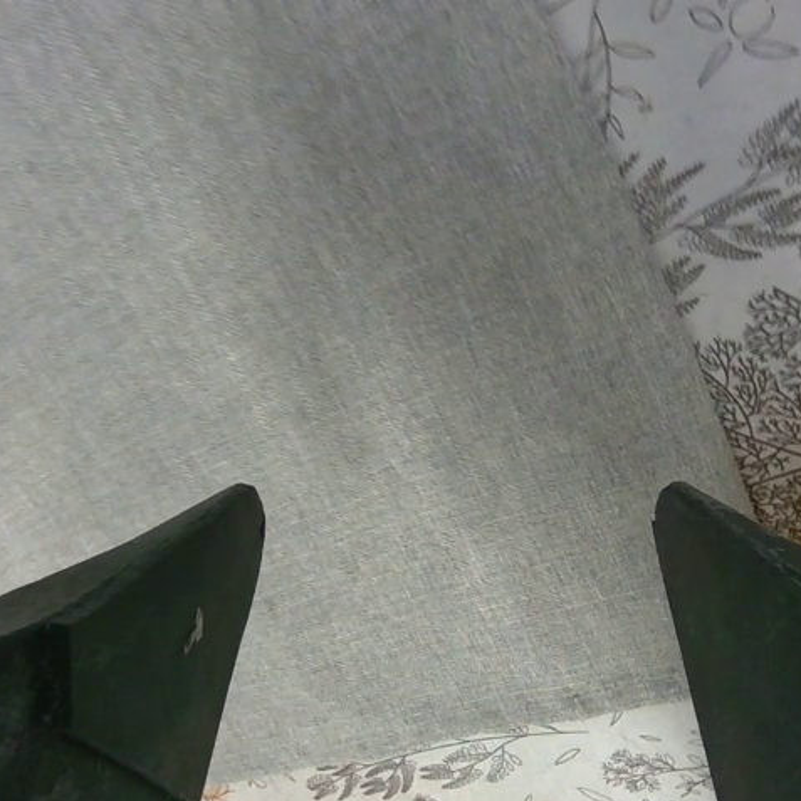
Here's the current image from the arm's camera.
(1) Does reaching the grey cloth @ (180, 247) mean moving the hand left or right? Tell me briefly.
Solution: That's left.
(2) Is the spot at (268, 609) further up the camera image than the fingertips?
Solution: No.
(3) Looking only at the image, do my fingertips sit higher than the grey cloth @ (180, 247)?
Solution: No.
